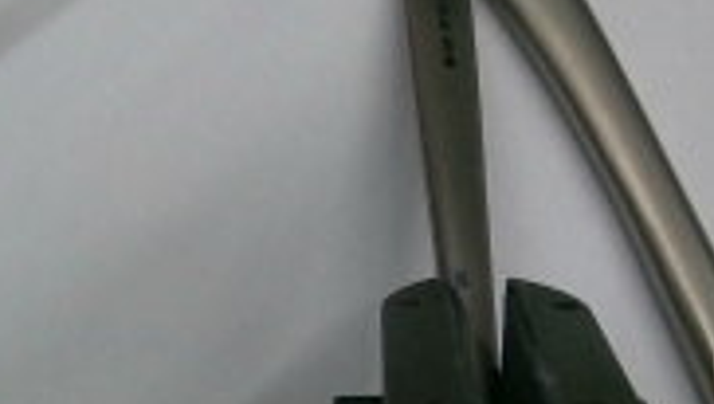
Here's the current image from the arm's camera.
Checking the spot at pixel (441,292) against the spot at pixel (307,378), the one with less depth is the spot at pixel (441,292).
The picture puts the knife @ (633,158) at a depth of 15.2 cm.
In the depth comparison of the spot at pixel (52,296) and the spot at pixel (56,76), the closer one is the spot at pixel (52,296).
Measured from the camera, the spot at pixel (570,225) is 14.7 cm away.
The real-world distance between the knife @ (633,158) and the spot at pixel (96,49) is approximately 10.1 cm.
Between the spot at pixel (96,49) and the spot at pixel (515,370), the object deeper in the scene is the spot at pixel (96,49).
